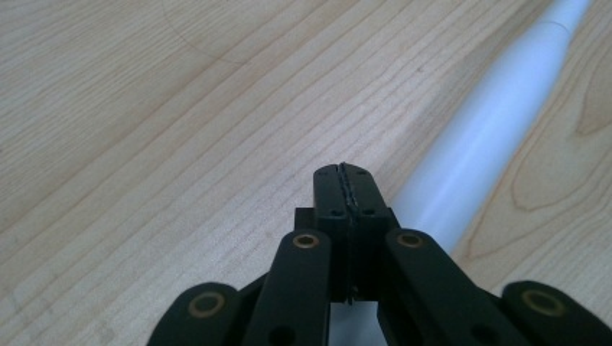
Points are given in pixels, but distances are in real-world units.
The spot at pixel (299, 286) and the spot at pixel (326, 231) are 0.021 metres apart.
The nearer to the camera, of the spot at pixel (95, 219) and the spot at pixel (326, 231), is the spot at pixel (326, 231).
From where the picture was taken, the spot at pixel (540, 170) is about 0.123 metres away.
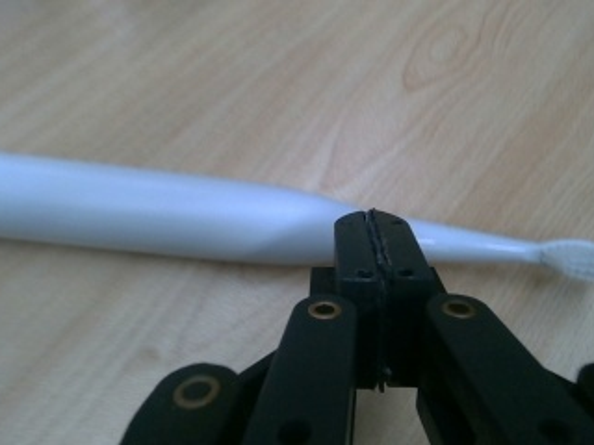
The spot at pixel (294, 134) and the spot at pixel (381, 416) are 0.096 metres apart.
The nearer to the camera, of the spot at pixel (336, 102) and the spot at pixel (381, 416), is the spot at pixel (381, 416).
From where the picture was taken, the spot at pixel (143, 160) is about 0.142 metres away.
